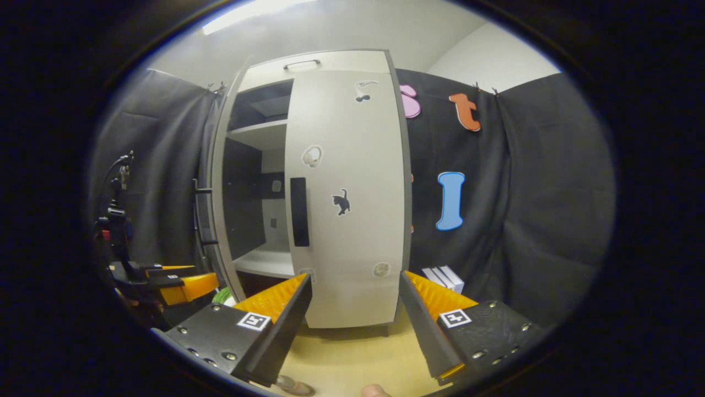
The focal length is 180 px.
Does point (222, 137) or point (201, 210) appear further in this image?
point (201, 210)

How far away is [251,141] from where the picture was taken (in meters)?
0.49

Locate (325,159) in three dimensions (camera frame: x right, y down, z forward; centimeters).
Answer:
(-6.3, -11.0, 38.1)

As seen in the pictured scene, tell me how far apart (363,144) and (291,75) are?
13.39 inches

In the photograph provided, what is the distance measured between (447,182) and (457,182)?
5.8 centimetres

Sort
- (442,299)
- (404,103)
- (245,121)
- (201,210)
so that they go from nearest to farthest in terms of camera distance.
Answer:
1. (442,299)
2. (245,121)
3. (201,210)
4. (404,103)

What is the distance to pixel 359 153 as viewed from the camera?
38.2 centimetres

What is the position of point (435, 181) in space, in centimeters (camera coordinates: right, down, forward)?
(37.9, -11.3, 74.1)

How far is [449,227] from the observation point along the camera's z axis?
769 mm

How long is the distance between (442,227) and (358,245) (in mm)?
557

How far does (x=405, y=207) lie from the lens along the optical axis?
39.7 cm

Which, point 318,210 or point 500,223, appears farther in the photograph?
point 500,223

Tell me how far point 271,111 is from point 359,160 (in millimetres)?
505

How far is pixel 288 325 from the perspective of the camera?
78 millimetres

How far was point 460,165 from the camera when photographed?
2.385 feet

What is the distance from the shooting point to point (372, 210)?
394 millimetres

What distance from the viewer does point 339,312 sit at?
419 millimetres

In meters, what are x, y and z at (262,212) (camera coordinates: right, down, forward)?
(-0.390, 0.044, 0.685)

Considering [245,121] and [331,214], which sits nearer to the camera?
[331,214]

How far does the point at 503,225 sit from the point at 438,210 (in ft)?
1.55

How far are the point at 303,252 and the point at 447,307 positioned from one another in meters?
0.37

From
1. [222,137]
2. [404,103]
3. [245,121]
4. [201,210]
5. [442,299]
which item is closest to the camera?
[442,299]

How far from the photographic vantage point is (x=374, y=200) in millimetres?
393
